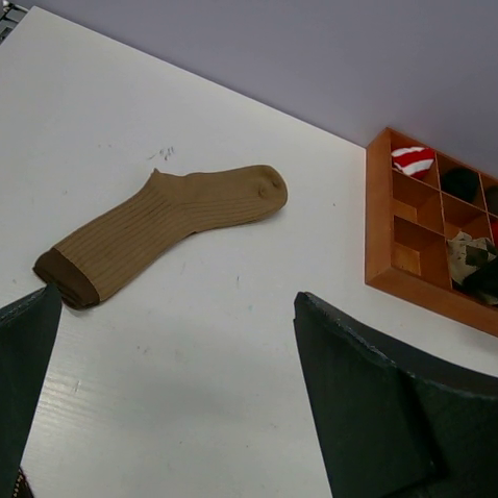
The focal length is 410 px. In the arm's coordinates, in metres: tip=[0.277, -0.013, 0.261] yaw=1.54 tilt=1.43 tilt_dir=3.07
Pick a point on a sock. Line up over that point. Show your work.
Sock: pixel (97, 258)
Going straight down, the gripper lands at: (92, 411)
Gap right in the image ≈ -0.017 m
Gap up in the image ≈ 0.143 m
Image right, in the arm's axes = (cos(yaw), sin(yaw)) = (cos(1.54), sin(1.54)) = (0.031, 1.000)
Image up, in the arm's axes = (-sin(yaw), cos(yaw)) = (-1.000, 0.031)
Move = gap right × image right + gap up × image up = -0.017 × (0.031, 1.000) + 0.143 × (-1.000, 0.031) = (-0.144, -0.013) m
Target = tip + move = (0.277, -0.013) + (-0.144, -0.013) = (0.133, -0.026) m
Distance to move = √((-0.144)² + (-0.013)²) = 0.145 m
Lined up before the move (within 0.02 m)? 0.145 ≥ 0.02, so no
